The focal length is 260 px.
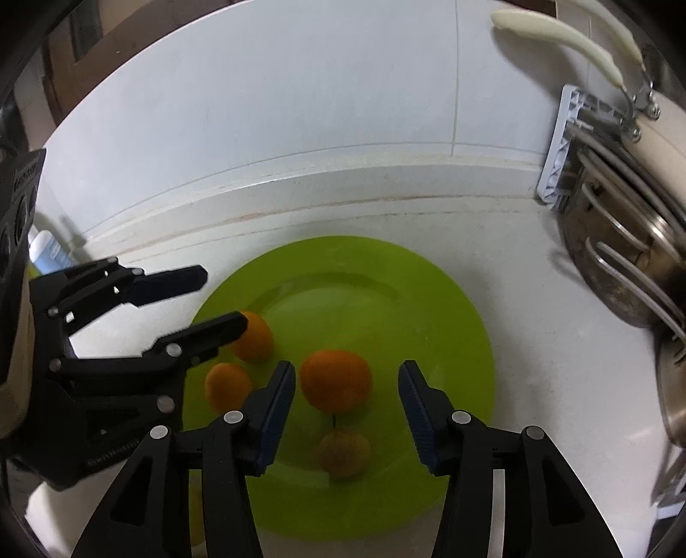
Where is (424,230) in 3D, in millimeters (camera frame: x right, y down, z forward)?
(76, -64, 249)

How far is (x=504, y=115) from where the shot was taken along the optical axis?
0.202 m

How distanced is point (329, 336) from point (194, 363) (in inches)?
3.94

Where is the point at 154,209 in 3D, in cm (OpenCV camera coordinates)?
(-25.8, -11.4, 27.2)

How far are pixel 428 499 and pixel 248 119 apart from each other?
1.101ft

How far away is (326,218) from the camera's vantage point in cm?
27.6

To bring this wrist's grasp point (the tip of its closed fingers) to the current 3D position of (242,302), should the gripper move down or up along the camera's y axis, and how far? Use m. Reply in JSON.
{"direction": "up", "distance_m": 0.030}

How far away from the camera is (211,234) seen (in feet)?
0.947

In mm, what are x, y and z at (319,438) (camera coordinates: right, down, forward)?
(-17, 87, 144)

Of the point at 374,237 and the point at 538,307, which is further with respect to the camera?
the point at 374,237

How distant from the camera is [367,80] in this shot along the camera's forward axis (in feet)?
0.611

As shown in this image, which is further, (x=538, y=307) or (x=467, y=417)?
(x=538, y=307)

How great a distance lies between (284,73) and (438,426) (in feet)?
0.921

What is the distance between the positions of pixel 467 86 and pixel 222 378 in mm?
329

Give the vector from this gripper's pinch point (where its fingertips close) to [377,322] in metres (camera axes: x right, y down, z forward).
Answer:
(0.021, -0.016, 0.060)

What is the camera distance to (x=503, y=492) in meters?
0.110

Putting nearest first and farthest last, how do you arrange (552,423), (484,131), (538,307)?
(552,423) < (538,307) < (484,131)

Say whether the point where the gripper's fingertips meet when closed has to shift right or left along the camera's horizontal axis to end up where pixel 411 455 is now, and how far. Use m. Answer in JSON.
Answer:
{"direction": "right", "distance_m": 0.035}

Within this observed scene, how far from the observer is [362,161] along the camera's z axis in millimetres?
253

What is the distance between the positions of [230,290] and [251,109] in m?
0.179

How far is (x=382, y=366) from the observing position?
0.170 meters

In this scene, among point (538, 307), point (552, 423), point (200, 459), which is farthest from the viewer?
point (538, 307)

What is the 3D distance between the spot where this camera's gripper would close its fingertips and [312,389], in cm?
2.6

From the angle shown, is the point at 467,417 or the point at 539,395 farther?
the point at 539,395

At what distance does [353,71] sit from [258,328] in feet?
0.778

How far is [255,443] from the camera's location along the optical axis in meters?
0.068

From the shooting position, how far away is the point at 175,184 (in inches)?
10.05
